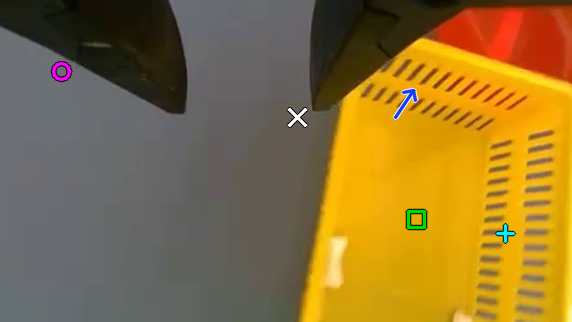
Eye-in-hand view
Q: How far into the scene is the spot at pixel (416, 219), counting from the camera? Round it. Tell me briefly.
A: 22 cm from the camera.
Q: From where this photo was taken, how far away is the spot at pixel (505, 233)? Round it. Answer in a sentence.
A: The spot at pixel (505, 233) sits about 21 cm away.
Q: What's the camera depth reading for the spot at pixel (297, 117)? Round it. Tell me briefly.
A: 22 cm, roughly.
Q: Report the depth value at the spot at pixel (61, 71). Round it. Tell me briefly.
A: Roughly 20 cm from the viewpoint.
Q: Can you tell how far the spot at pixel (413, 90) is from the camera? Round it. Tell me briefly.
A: Depth: 21 cm.
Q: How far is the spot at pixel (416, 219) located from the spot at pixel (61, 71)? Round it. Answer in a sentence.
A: My estimate is 20 cm.
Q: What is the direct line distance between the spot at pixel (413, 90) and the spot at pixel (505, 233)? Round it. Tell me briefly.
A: Best guess: 9 cm.
